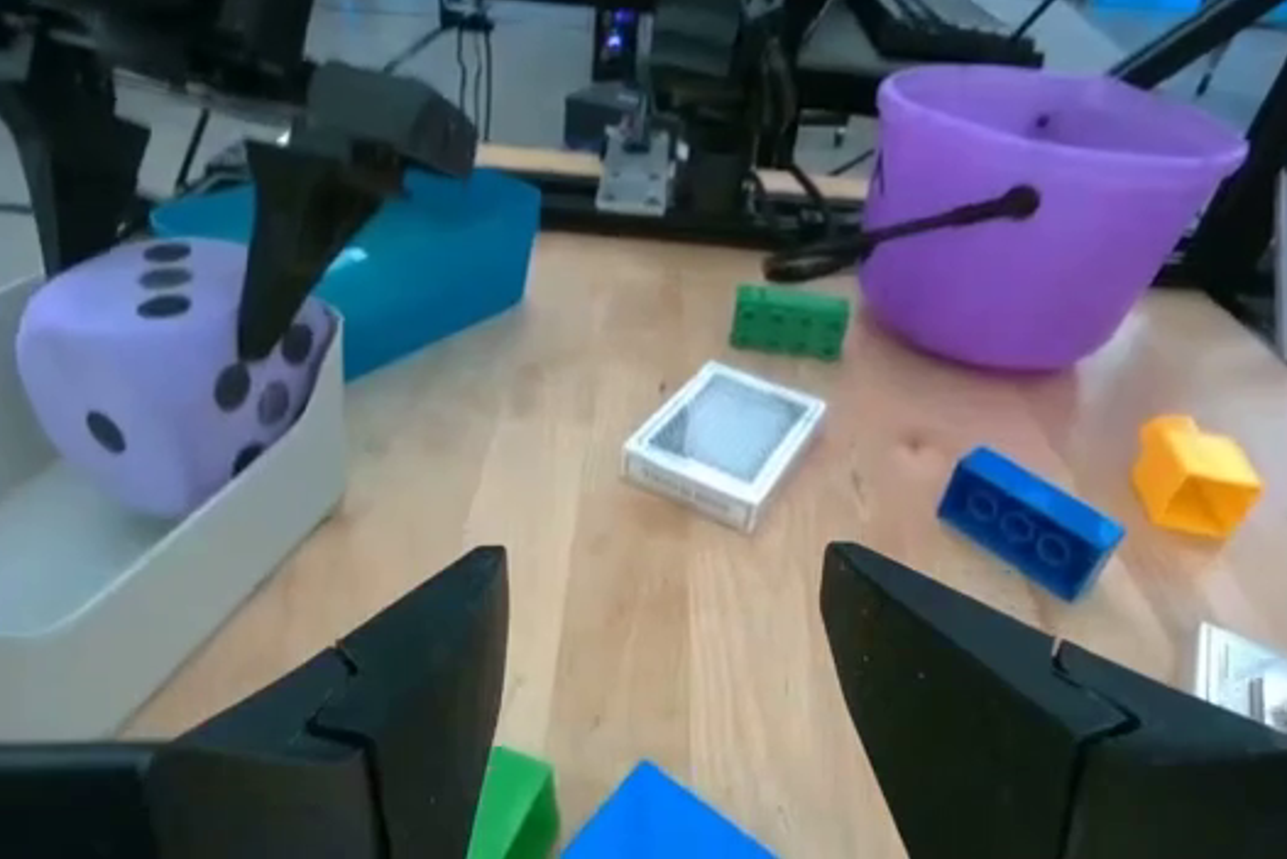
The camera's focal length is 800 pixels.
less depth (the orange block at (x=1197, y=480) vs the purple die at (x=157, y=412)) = purple die
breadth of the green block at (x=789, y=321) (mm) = 36
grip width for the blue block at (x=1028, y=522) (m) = 0.036
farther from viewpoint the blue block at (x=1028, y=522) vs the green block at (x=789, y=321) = green block
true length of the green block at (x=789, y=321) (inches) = 2.4
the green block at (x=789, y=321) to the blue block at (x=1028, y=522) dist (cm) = 17.6
